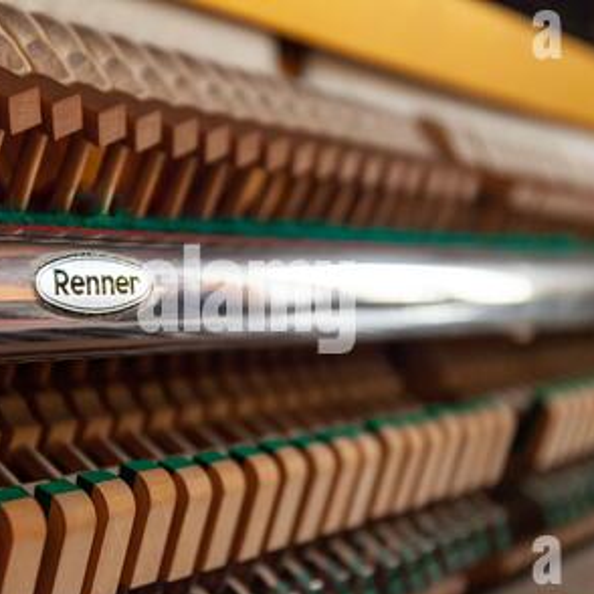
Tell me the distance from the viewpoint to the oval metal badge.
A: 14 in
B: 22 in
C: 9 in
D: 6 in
A
